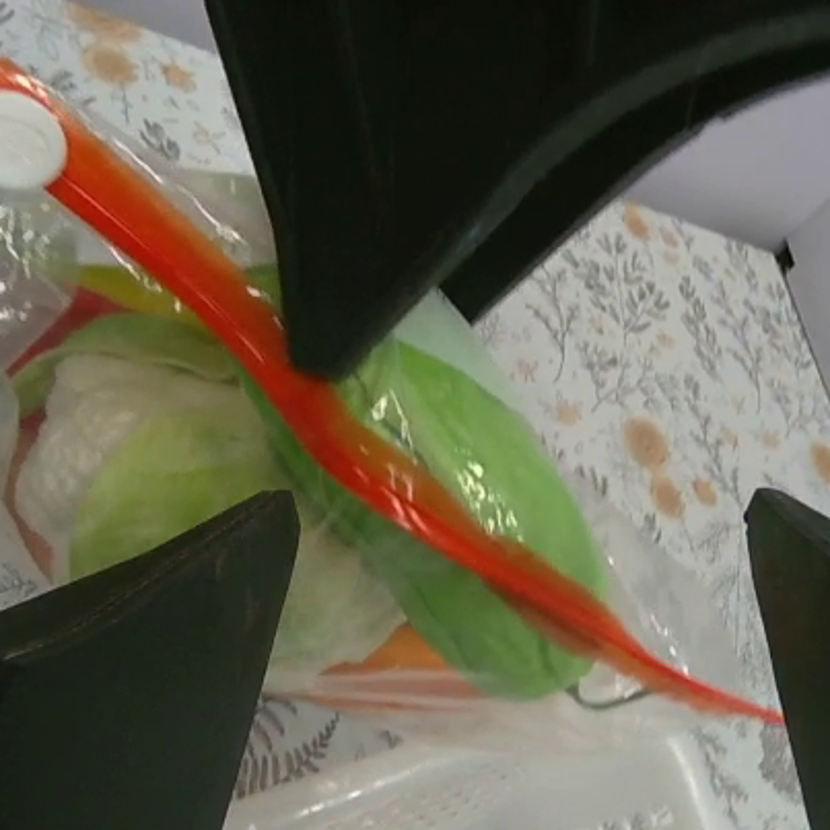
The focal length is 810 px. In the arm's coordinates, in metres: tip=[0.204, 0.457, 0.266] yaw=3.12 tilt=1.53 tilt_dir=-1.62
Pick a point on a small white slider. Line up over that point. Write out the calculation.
Small white slider: pixel (11, 139)
Spot straight below the gripper: (475, 543)
Error right in the picture: about -0.098 m
Error up in the picture: about 0.038 m
Picture right, in the arm's axes = (cos(yaw), sin(yaw)) = (cos(3.12), sin(3.12)) = (-1.000, 0.022)
Picture up, in the arm's axes = (-sin(yaw), cos(yaw)) = (-0.022, -1.000)
Move = error right * picture right + error up * picture up = -0.098 * (-1.000, 0.022) + 0.038 * (-0.022, -1.000) = (0.097, -0.040) m
New position = tip + move = (0.204, 0.457) + (0.097, -0.040) = (0.301, 0.417) m
Length of the move = sqrt(0.097^2 + (-0.040)^2) = 0.105 m
Lined up before moving (within 0.02 m)? 0.105 >= 0.02, so no
